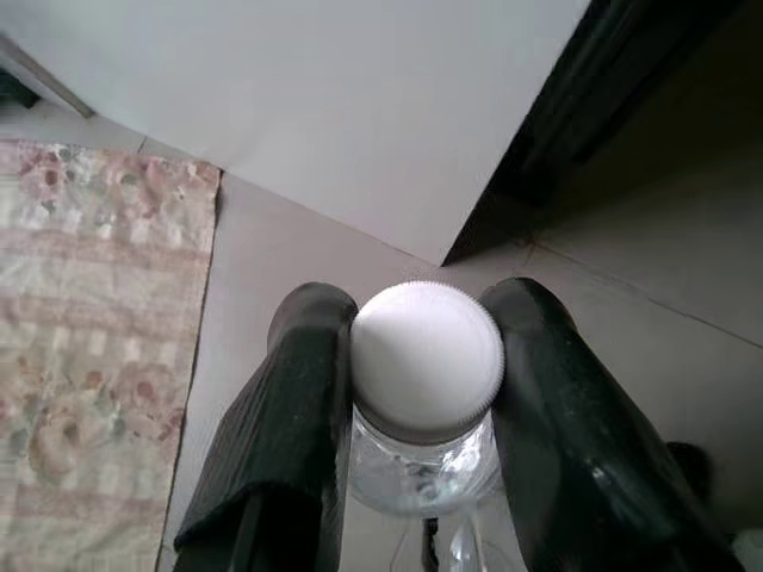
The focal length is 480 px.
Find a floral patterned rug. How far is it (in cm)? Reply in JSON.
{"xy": [107, 231], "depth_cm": 69.7}
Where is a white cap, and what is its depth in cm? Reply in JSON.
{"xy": [425, 344], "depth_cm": 8.0}
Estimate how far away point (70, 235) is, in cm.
69.8
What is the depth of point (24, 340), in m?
0.675
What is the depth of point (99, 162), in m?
0.714
